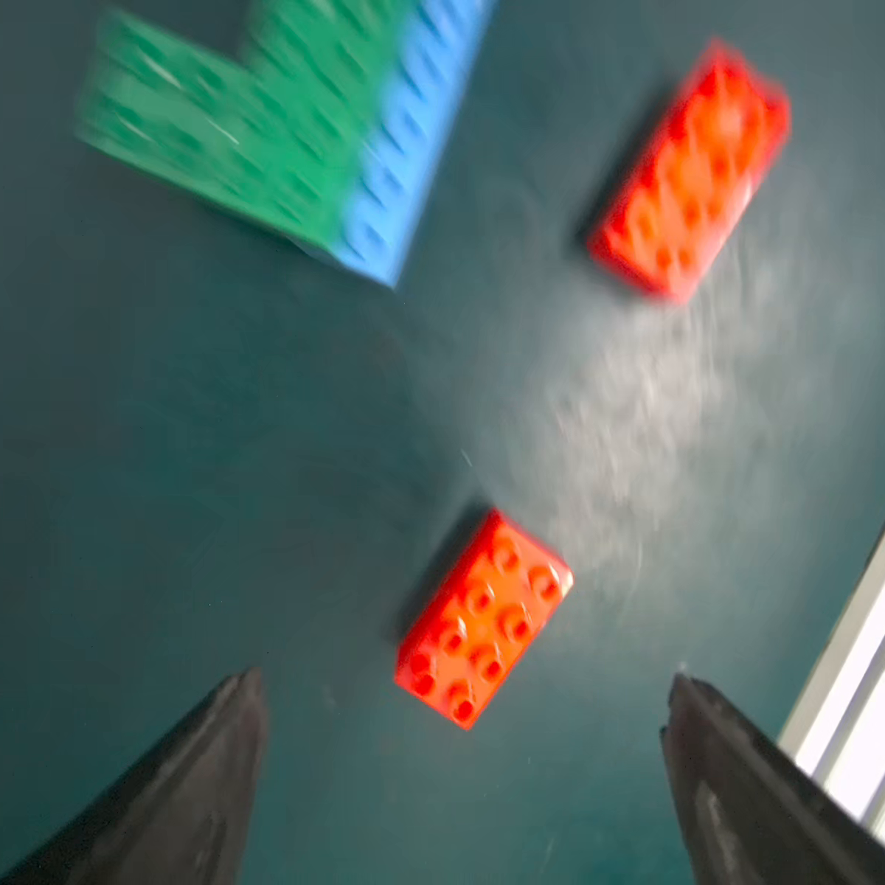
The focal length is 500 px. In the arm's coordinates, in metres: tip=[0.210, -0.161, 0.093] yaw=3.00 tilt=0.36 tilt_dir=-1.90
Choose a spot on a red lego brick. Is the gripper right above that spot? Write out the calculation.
Red lego brick: pixel (507, 585)
Going straight down, the gripper lands at: (453, 557)
Error right in the picture ≈ 0.018 m
Error up in the picture ≈ -0.007 m
Picture right, in the arm's axes = (cos(yaw), sin(yaw)) = (cos(3.00), sin(3.00)) = (-0.990, 0.141)
Picture up, in the arm's axes = (-sin(yaw), cos(yaw)) = (-0.141, -0.990)
Move = error right × picture right + error up × picture up = 0.018 × (-0.990, 0.141) + (-0.007) × (-0.141, -0.990) = (-0.017, 0.009) m
Target = tip + move = (0.210, -0.161) + (-0.017, 0.009) = (0.193, -0.152) m
Distance to move = √((-0.017)² + 0.009²) = 0.019 m
Lined up (within 0.02 m)? 0.019 < 0.02, so yes
